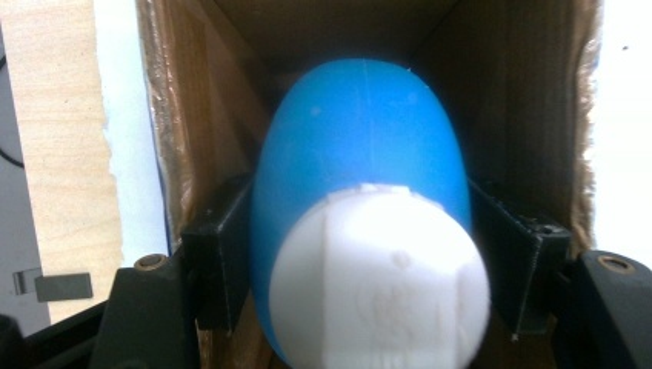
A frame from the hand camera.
* **depth of the open cardboard box at [522, 93]:** 9.2 centimeters
* **viewer distance to the spot at [25, 105]:** 25.9 centimeters
